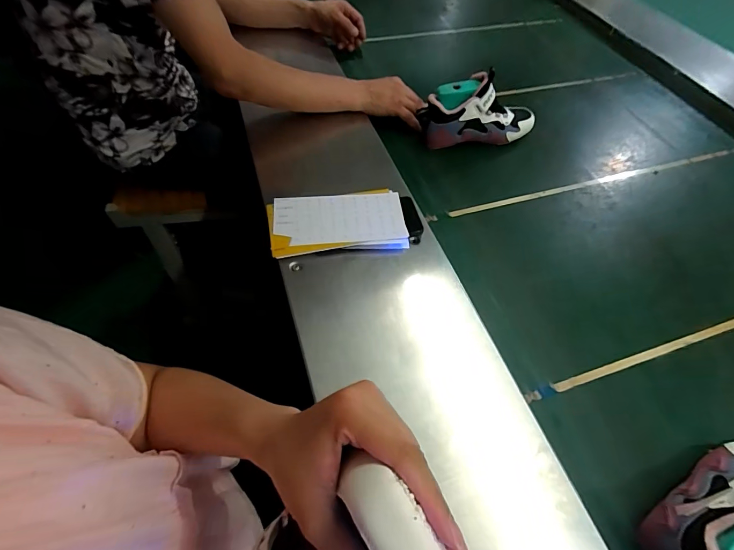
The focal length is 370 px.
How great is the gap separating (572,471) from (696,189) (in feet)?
1.973

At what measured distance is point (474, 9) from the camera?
46.56 inches

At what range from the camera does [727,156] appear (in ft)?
2.474

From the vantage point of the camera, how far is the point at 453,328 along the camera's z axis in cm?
48.3

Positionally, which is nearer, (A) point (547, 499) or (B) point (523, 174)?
(A) point (547, 499)

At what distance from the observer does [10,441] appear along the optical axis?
8.60 inches

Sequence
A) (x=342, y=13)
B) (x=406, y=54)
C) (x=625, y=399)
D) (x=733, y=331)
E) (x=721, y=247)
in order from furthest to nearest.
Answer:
(x=406, y=54) > (x=342, y=13) > (x=721, y=247) > (x=733, y=331) > (x=625, y=399)

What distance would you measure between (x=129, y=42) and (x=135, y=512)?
2.444ft

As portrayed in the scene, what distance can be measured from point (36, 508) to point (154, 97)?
754 millimetres

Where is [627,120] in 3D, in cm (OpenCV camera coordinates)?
(57.2, -34.0, 81.6)

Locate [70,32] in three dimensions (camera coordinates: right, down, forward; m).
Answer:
(-0.490, -0.399, 0.613)

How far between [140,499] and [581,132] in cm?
92.9

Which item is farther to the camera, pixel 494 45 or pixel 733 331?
pixel 494 45

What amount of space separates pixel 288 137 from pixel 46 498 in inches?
26.16

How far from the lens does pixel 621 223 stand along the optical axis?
0.641m

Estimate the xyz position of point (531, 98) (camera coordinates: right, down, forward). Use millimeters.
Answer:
(376, -404, 850)

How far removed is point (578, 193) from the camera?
0.680 m

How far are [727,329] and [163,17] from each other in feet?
3.203

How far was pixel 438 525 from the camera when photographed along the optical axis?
0.172 m

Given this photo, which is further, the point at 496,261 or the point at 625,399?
the point at 496,261

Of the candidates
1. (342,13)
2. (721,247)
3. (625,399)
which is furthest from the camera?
(342,13)

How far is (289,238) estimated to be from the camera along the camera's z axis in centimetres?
53.7

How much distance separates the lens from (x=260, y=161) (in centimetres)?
75.8
